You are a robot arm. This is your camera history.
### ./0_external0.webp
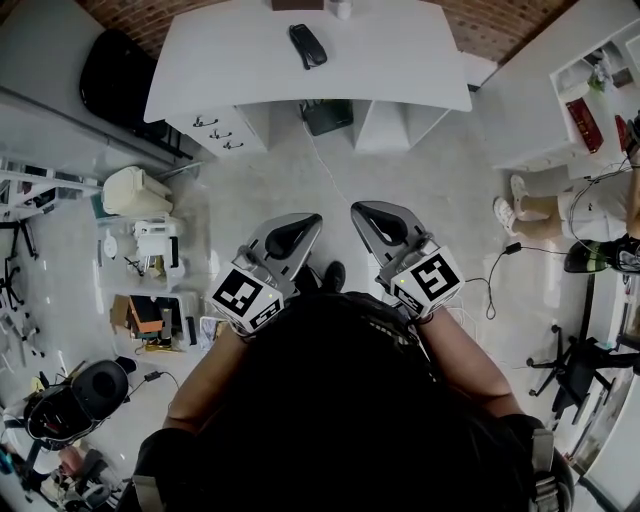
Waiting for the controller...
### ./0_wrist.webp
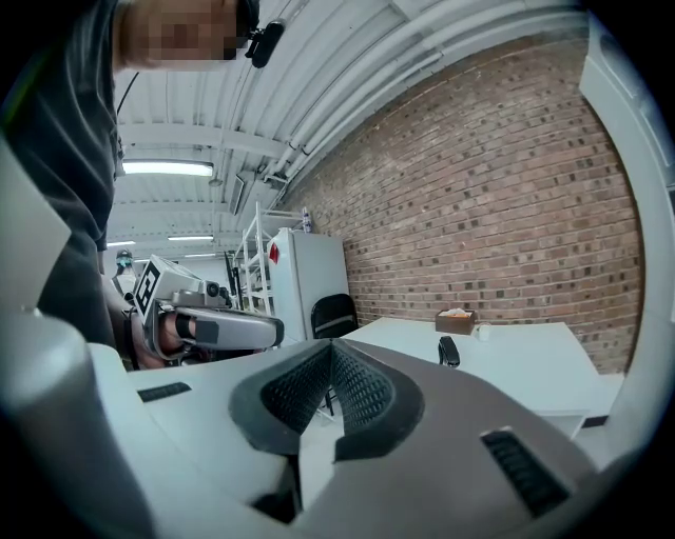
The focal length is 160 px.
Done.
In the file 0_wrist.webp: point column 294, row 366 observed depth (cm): 7.3
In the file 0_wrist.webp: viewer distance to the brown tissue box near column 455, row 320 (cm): 70.4
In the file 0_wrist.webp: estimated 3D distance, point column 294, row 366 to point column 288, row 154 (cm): 199.7
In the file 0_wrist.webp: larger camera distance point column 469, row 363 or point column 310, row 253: point column 310, row 253
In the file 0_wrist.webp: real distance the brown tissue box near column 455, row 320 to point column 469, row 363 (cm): 29.7
